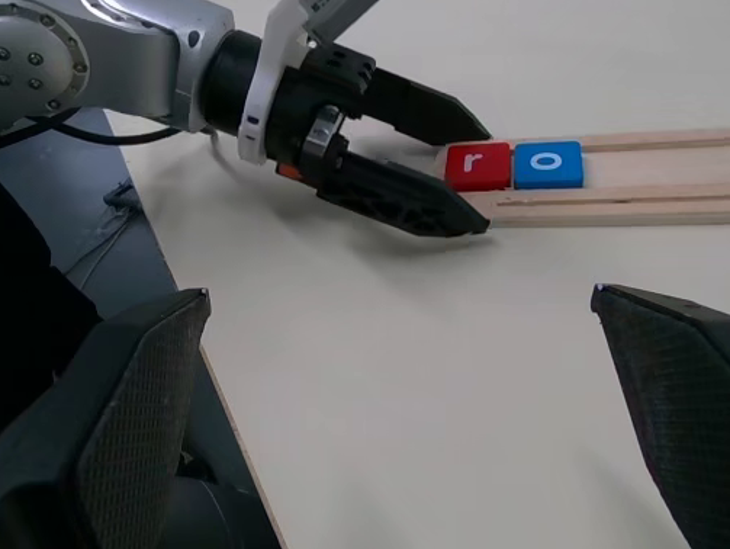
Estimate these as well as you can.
range to pixel (424, 186) - 26.0 centimeters
lens-to-pixel (295, 170) distance - 27.7 centimeters
nearest to cam (pixel (314, 297)|pixel (272, 214)) - Pixel (314, 297)
depth difference (pixel (170, 199) farther than pixel (722, 159)) - 7.7 centimeters
lens-to-pixel (83, 58) distance - 24.9 centimeters
pixel (170, 199)–pixel (295, 170) distance - 12.2 centimeters
